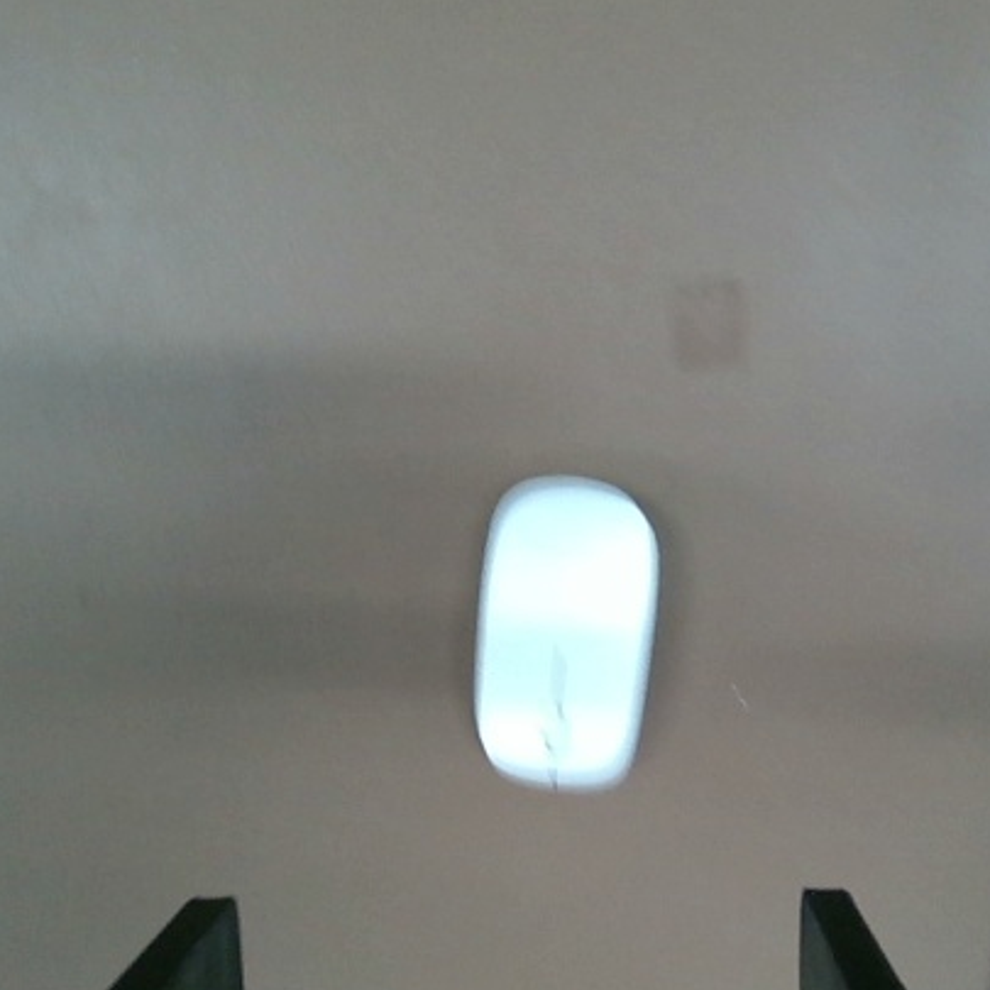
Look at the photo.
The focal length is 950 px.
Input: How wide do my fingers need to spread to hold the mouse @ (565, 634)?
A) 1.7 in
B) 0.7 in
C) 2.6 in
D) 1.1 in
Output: C
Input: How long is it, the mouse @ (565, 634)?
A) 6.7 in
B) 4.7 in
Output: B
